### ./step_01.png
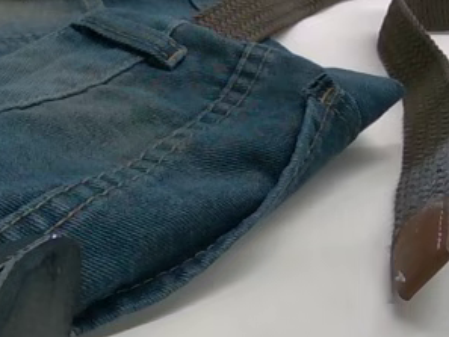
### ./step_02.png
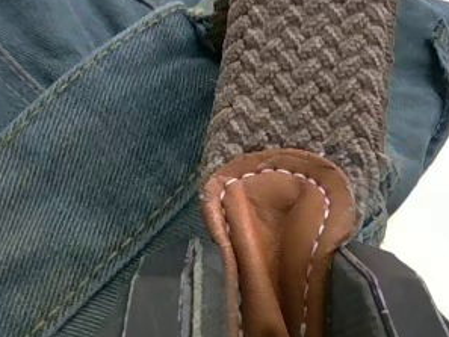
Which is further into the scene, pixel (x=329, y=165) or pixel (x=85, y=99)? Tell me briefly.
Looks like pixel (x=85, y=99).
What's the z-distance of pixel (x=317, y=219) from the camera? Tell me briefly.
Roughly 9.4 centimeters from the viewpoint.
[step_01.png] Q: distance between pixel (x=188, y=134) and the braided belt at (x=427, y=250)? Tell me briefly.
~9.3 centimeters
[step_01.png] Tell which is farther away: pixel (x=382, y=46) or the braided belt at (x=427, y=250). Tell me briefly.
Pixel (x=382, y=46) is the farther one.
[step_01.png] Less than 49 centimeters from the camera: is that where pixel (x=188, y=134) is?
yes
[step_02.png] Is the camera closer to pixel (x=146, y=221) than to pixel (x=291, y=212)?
no
